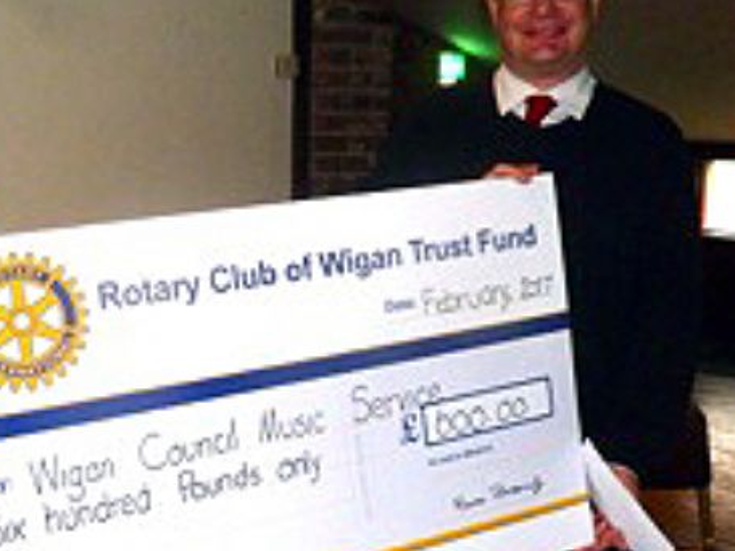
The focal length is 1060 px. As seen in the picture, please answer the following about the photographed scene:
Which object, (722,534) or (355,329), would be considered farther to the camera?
(722,534)

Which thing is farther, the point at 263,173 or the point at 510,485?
the point at 263,173

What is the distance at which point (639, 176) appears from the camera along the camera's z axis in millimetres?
1802

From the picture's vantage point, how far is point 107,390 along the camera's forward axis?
1.42 metres

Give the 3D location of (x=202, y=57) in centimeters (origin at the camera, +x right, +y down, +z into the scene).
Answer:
(-70, -93, 448)

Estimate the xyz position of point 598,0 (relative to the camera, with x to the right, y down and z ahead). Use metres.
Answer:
(0.39, -0.47, 1.86)

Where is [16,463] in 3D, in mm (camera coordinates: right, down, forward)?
(-453, 243, 1338)

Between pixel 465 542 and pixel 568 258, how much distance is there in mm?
514

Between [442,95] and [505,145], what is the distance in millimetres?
169

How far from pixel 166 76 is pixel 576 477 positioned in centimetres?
299

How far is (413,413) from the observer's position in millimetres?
1696

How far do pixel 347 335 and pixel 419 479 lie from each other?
0.26m

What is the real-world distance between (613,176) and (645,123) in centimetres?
11

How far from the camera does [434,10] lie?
29.6 feet

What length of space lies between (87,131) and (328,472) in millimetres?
2772

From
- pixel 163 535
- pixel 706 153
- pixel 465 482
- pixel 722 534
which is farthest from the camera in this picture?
pixel 706 153

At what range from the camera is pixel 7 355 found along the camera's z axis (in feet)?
4.37

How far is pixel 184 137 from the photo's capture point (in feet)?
14.7

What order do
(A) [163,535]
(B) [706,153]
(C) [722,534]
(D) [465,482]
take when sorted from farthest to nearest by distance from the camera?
(B) [706,153]
(C) [722,534]
(D) [465,482]
(A) [163,535]

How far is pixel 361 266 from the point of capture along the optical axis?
1.65m

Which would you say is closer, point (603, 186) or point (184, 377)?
point (184, 377)

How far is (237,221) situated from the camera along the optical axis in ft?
5.08

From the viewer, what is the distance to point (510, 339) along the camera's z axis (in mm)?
1778
